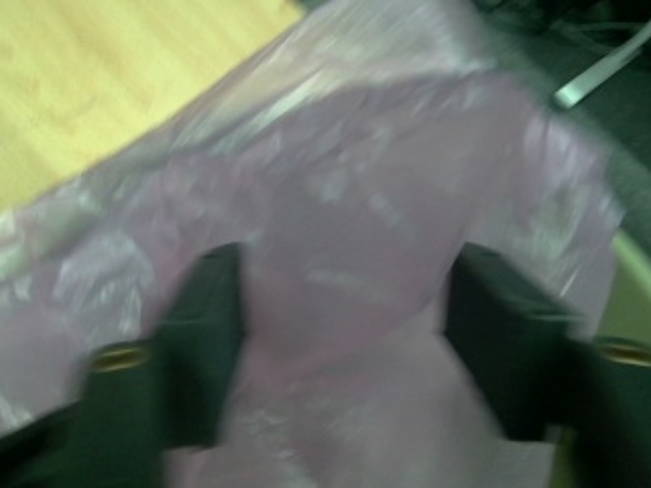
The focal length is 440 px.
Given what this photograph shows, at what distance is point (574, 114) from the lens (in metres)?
1.47

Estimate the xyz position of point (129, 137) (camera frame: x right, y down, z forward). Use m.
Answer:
(-0.151, -0.082, 0.333)

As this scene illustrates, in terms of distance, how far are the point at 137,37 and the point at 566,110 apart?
1474 mm

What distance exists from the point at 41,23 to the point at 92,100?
0.282ft

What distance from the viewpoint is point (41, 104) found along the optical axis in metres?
0.33

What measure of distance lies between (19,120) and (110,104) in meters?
0.07

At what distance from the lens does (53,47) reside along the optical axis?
0.35 meters

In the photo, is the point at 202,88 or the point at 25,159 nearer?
the point at 25,159

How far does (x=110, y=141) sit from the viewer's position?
1.076 ft

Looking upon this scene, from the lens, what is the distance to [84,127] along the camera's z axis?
0.33m

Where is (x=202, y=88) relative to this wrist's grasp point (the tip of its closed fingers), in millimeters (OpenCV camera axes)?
(-108, -137, 253)

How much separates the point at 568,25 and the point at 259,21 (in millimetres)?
1634

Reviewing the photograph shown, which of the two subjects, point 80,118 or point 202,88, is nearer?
point 80,118

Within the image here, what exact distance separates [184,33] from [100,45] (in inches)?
2.76

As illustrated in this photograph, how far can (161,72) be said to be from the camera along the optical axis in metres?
0.36

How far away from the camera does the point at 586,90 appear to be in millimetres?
1481

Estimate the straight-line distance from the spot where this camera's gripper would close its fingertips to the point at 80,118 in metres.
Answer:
0.31

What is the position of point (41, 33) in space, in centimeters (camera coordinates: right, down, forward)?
(-23.0, -17.1, 34.8)

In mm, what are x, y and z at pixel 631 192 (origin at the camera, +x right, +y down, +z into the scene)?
(955, -162, 1405)

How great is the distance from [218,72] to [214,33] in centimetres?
4.5

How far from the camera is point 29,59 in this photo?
1.102 feet

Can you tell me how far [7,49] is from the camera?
0.33 metres
